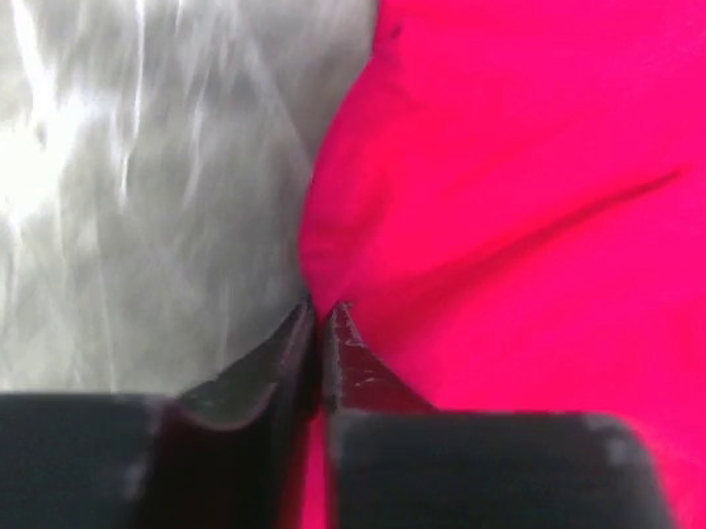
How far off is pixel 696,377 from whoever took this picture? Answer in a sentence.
As far as I can tell, pixel 696,377 is 0.219 meters from the camera.

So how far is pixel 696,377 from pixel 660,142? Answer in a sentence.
distance from pixel 696,377 to pixel 660,142 is roughly 0.105 meters

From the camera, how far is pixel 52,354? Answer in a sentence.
In this image, the depth of pixel 52,354 is roughly 0.124 meters.

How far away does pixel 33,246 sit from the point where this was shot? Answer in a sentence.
The distance between the camera and pixel 33,246 comes out to 0.117 meters.

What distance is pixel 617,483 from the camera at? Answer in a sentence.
Pixel 617,483 appears at a camera distance of 0.032 meters.

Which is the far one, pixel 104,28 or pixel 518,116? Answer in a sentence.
Ranking pixel 104,28 and pixel 518,116 by depth, the farther comes out as pixel 518,116.

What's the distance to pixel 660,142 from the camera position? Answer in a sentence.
The depth of pixel 660,142 is 0.179 meters.

